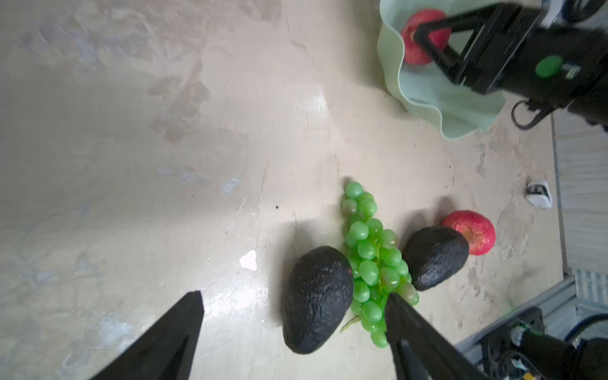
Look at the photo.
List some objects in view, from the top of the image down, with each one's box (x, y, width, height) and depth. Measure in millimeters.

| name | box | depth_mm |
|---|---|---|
| light green bowl | [377, 0, 128, 139] | 316 |
| small white plastic object | [525, 179, 28, 30] | 422 |
| green grape bunch | [341, 182, 78, 166] | 218 |
| dark avocado | [402, 226, 67, 65] | 250 |
| dark avocado | [283, 246, 70, 108] | 178 |

